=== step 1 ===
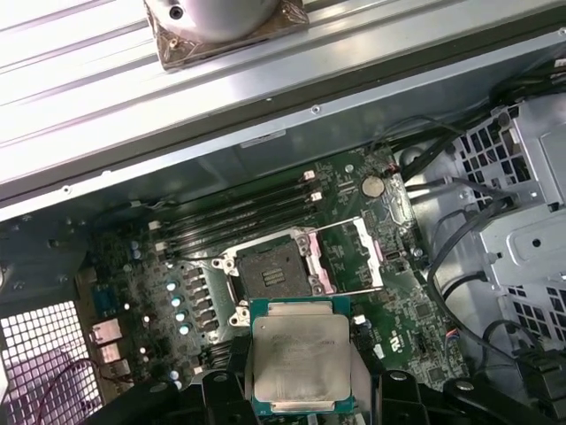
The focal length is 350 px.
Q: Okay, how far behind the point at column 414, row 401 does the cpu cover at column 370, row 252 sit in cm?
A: 22.7
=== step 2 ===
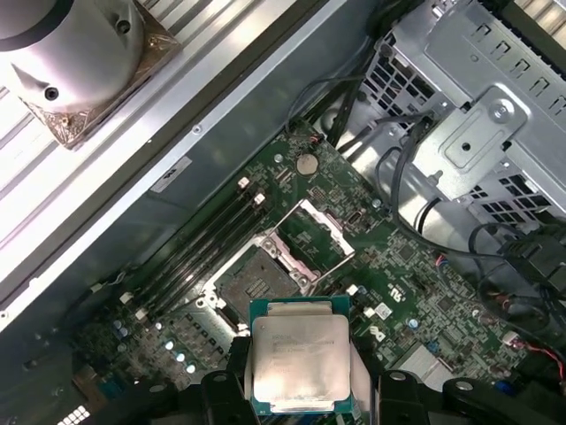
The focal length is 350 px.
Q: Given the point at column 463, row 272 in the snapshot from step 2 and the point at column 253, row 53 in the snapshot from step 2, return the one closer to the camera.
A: point at column 253, row 53 in the snapshot from step 2
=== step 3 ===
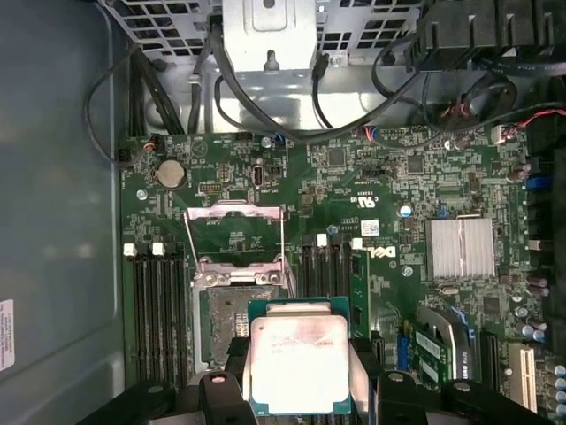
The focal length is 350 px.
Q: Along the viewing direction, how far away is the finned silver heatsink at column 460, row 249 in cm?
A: 24.7
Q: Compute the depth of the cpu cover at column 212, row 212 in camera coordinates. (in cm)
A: 25.8
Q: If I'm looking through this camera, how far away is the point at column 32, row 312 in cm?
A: 17.1
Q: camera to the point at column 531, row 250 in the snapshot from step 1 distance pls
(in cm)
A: 24.3
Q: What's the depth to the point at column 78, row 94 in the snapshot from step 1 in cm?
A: 36.8
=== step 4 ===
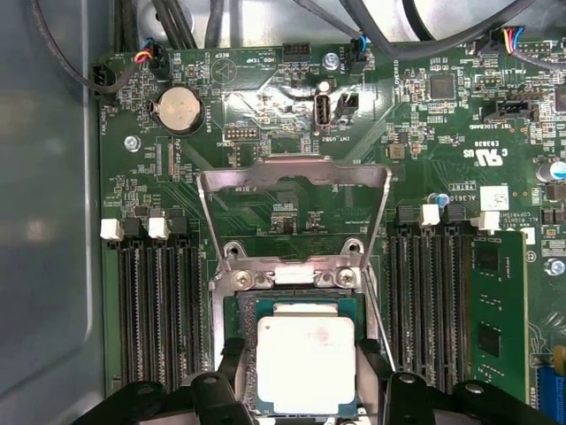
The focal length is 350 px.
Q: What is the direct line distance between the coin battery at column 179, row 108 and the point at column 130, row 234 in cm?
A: 6.0
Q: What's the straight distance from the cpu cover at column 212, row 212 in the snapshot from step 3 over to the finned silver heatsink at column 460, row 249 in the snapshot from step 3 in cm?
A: 17.9
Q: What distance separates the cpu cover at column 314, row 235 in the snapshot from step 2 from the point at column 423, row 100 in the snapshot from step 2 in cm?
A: 14.5
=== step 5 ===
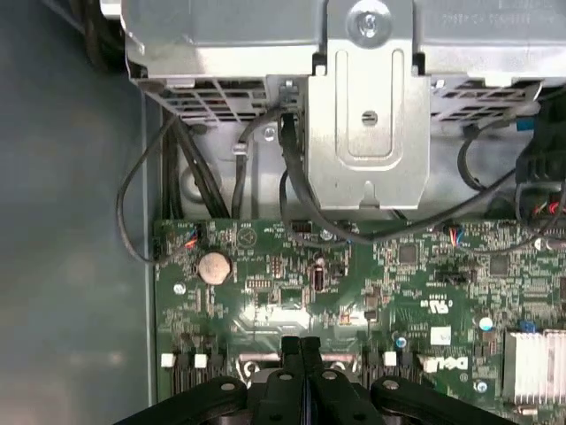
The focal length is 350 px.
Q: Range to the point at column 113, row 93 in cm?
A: 17.8
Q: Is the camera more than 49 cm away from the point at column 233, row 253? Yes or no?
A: no
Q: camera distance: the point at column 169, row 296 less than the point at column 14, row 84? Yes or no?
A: no
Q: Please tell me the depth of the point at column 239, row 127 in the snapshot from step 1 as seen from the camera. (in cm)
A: 18.4
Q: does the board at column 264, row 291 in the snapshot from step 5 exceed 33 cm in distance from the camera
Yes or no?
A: no
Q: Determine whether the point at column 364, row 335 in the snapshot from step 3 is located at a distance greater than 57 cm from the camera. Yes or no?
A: no
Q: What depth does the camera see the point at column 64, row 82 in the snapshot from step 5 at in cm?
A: 13.7
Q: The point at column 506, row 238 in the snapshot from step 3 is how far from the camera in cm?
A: 25.7
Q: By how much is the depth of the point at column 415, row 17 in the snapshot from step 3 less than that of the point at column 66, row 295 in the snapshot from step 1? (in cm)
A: 5.7
